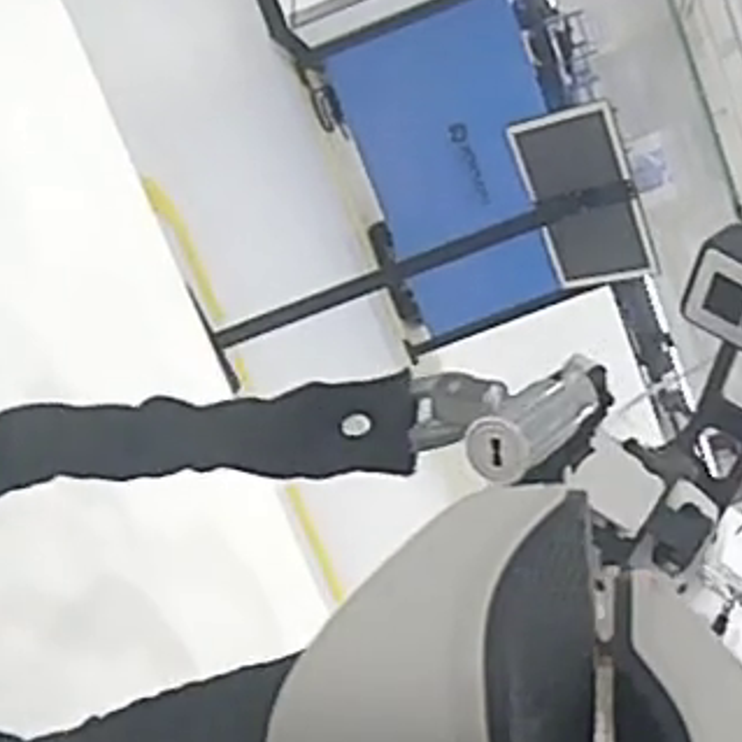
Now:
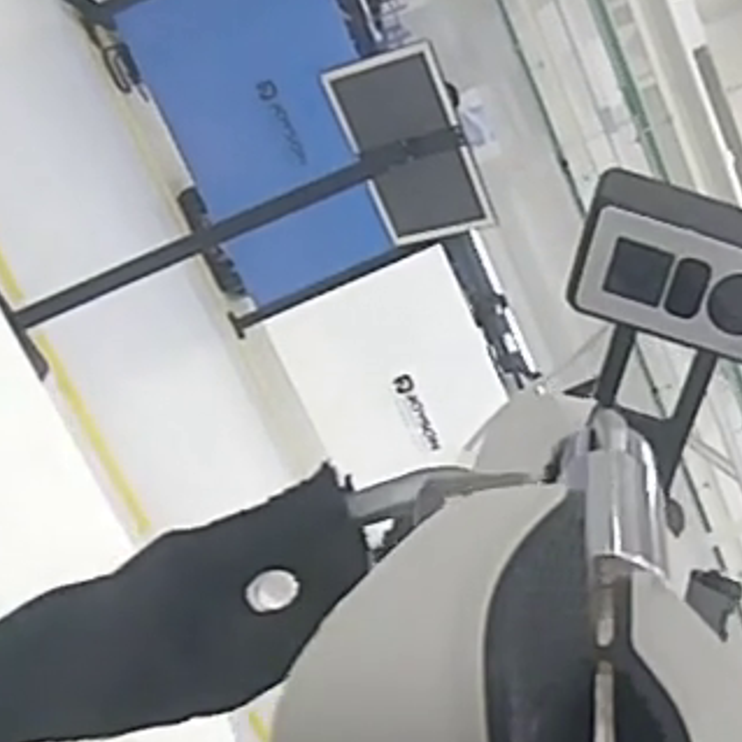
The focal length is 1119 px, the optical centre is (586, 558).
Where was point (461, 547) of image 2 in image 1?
moved
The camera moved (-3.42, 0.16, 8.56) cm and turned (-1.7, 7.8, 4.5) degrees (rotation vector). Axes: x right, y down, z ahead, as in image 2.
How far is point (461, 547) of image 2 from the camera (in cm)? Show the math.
In image 1: it moved, so can't triangulate
Depth by eye ≈ 11.6 cm
